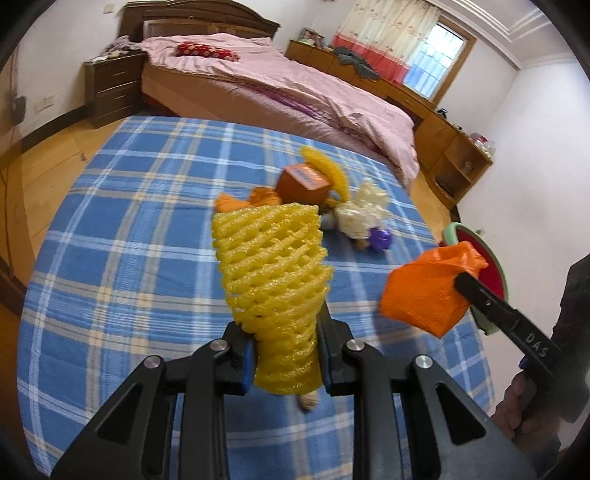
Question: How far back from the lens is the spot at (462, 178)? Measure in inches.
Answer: Around 79.8in.

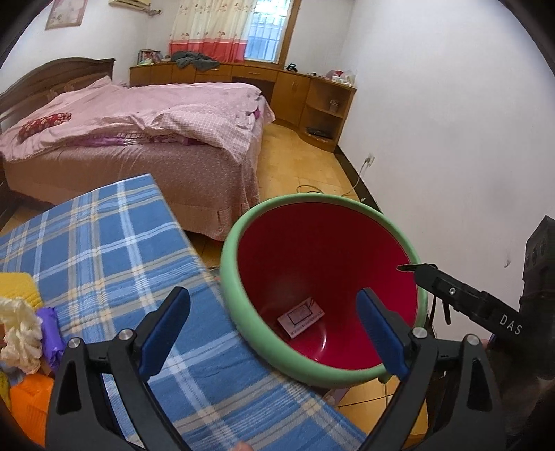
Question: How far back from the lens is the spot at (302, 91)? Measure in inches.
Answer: Around 89.0in.

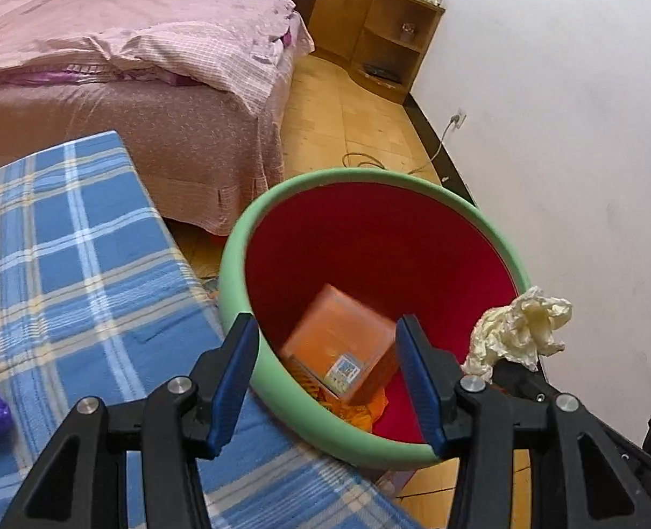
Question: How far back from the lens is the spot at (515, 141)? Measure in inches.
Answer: Around 40.9in.

